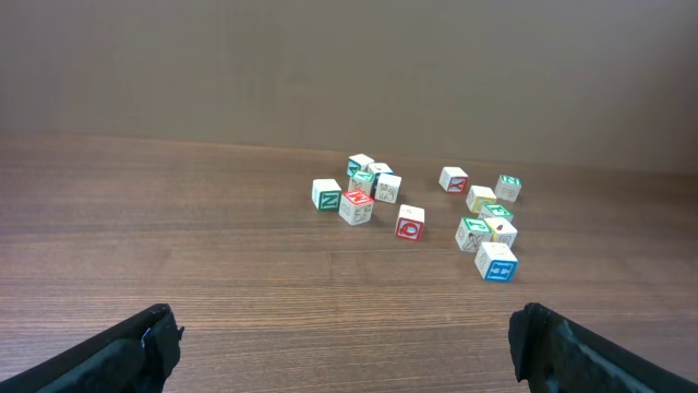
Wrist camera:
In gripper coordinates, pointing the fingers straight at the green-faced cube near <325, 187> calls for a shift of 3cm to the left and 11cm down.
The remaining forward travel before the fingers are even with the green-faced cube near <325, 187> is 34cm.
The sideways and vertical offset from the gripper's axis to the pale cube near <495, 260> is 15cm to the right and 15cm down.
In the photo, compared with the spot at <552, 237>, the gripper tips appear lower.
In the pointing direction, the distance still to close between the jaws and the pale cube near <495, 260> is 23cm.
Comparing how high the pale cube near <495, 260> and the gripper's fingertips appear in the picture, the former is higher.
